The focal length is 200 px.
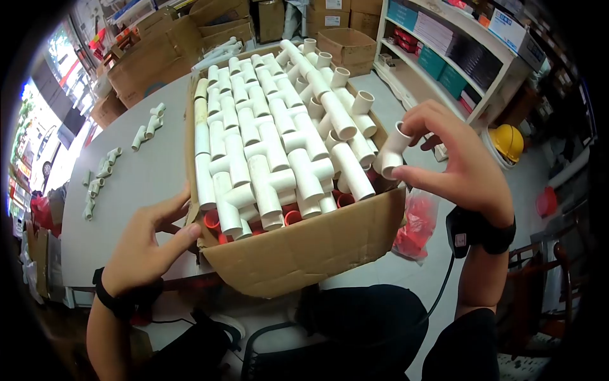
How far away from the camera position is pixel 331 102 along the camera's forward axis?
0.746 feet

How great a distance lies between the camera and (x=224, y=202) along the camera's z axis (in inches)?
7.80

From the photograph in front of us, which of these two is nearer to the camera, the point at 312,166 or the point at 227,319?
the point at 312,166

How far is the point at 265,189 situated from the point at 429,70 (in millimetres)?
1414

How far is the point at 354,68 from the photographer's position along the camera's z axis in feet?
4.033

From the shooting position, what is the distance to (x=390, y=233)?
23.0cm

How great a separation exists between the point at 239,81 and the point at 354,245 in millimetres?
317

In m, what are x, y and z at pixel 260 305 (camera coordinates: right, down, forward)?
(-0.164, 0.420, 0.613)

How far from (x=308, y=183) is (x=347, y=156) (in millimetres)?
56

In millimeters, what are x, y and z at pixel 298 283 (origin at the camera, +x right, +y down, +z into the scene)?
(-9, 121, 236)

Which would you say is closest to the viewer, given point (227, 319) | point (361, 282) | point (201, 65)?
point (227, 319)

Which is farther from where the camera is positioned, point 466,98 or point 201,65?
point 201,65

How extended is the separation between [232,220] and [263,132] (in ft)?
0.382

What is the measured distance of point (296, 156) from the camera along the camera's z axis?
218mm

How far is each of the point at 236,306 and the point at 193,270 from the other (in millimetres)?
414

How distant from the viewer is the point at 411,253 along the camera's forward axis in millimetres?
795

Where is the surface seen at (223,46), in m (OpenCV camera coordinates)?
(-0.597, -1.056, 1.046)

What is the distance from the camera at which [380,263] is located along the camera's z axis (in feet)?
2.619

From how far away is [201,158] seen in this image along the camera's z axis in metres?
0.226

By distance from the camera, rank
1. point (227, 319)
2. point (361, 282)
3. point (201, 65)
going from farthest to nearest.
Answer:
1. point (201, 65)
2. point (361, 282)
3. point (227, 319)

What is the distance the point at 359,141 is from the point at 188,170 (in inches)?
8.85

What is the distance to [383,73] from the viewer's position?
128.3cm
